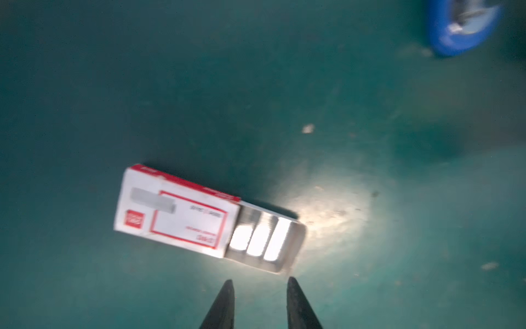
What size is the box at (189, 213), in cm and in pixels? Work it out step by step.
Real size: about 12.5 cm
Edge pixels: (119, 195), (301, 244)
Apparent size = sqrt((301 - 119)^2 + (244 - 195)^2) = 188 px
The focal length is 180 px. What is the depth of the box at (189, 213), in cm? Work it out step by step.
Depth = focal length * real size / apparent size = 180 * 12.5 / 188 = 12.0 cm
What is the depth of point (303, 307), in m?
0.071
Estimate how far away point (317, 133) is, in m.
0.123
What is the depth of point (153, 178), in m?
0.110
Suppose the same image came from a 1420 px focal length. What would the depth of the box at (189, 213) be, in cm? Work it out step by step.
Depth = focal length * real size / apparent size = 1420 * 12.5 / 188 = 94.4 cm
